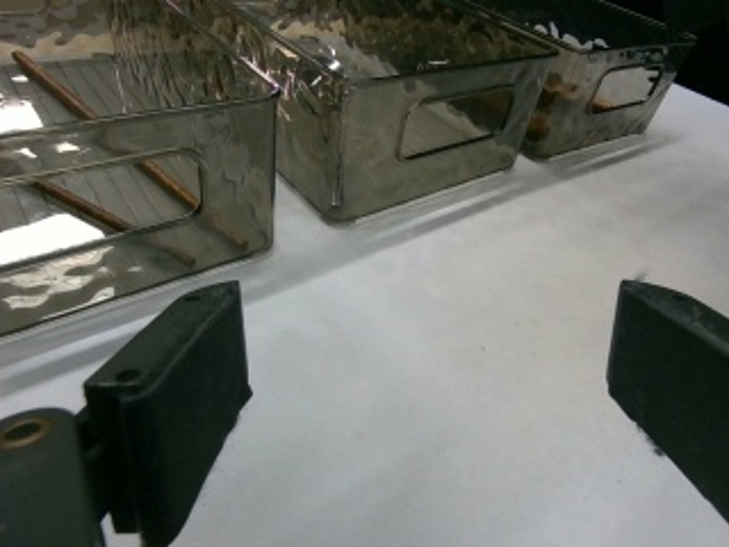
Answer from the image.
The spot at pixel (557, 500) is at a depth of 16 cm.
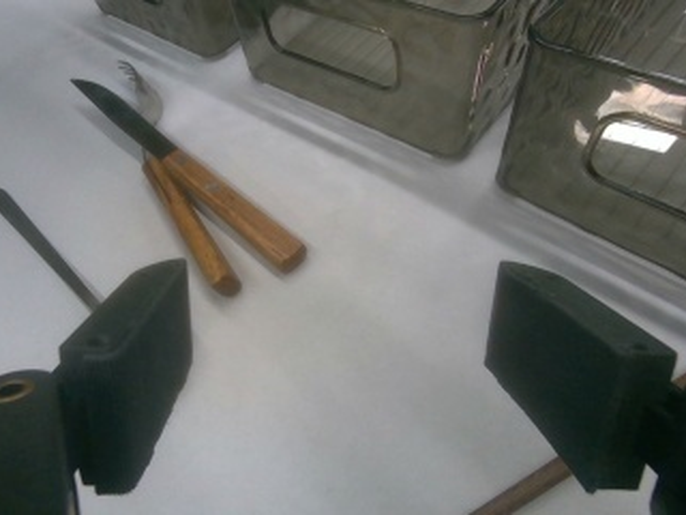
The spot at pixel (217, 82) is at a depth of 30 cm.
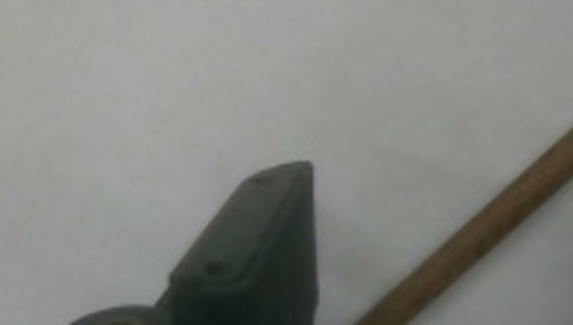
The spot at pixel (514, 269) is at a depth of 11 cm.
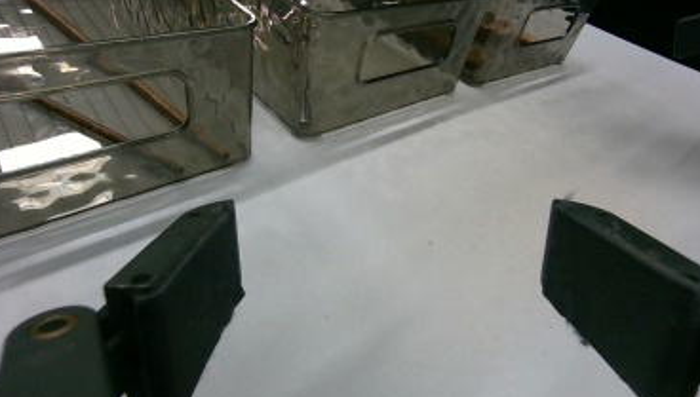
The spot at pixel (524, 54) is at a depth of 35 cm.
